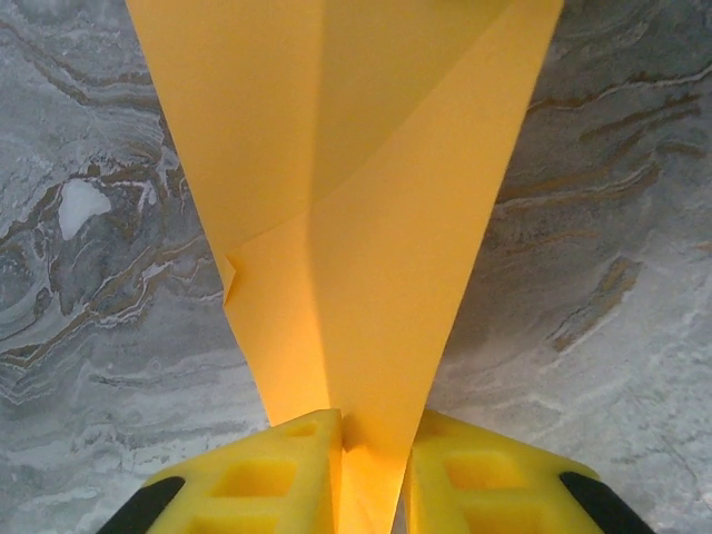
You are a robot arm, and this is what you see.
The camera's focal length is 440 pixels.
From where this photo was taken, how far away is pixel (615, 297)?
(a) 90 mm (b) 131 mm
a
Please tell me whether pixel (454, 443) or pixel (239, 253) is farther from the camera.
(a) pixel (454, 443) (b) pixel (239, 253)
b
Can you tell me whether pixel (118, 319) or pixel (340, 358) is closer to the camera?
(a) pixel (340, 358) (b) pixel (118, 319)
a
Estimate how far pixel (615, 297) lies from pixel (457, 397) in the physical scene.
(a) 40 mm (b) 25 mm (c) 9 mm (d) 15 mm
a
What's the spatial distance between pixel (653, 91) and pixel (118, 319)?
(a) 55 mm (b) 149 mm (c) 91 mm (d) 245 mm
b
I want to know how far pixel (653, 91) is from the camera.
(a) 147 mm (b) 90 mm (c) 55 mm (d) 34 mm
b
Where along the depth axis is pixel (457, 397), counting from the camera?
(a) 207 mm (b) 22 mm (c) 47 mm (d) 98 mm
d
